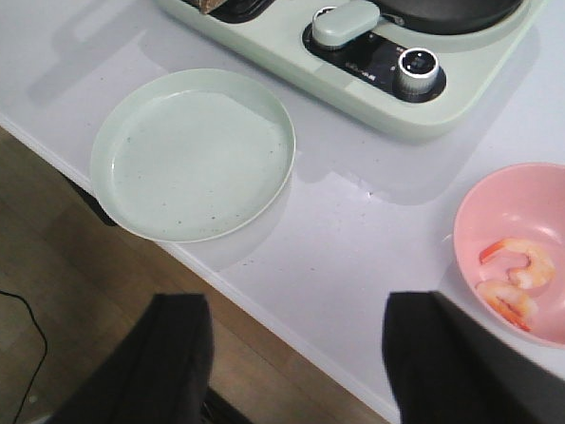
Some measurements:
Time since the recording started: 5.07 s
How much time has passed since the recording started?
5.07 seconds have passed since the recording started.
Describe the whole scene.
A white tabletop is seen from above, with a pale plate on the left, a pink bowl of shrimp on the right and a light green appliance with a knob at the top. A brown wood-look floor shows beyond the table's edge, and two dark, blurry gripper fingers reach in from the bottom.
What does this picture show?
It shows a white table with an empty pale green plate, a pink bowl holding shrimp, and part of a light green cooking appliance.
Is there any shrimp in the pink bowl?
Yes, there is shrimp in the pink bowl.
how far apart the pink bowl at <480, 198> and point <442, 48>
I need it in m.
0.141
